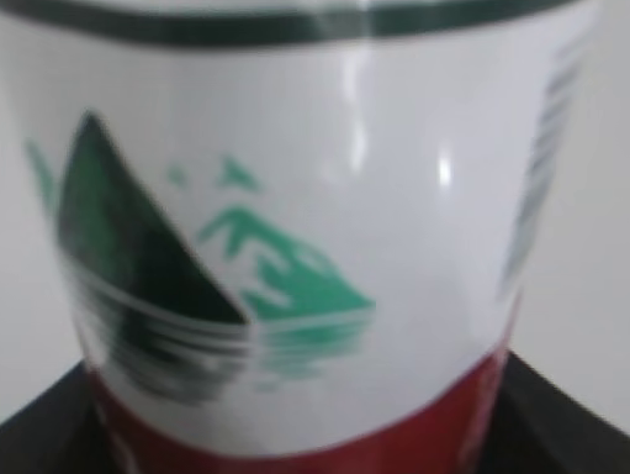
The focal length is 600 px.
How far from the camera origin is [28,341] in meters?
0.375

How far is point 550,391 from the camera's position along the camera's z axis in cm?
9.0

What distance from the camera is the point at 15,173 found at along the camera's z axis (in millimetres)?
394

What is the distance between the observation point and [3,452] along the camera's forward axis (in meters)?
0.073

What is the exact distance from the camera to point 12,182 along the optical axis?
394 mm

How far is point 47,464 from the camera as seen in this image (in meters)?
0.071

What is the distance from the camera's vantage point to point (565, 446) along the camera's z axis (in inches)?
3.07

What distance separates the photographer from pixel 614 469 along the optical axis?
0.238ft

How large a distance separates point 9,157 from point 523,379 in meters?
0.388

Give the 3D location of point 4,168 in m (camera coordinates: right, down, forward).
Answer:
(-0.205, -0.045, 0.395)

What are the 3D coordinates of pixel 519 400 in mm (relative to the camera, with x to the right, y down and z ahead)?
(29, 23, 89)

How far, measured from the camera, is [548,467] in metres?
0.078

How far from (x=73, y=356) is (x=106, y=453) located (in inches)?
11.99

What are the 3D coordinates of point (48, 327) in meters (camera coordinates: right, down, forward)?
(-0.165, 0.056, 0.375)

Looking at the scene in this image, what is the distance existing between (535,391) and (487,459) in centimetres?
1.5
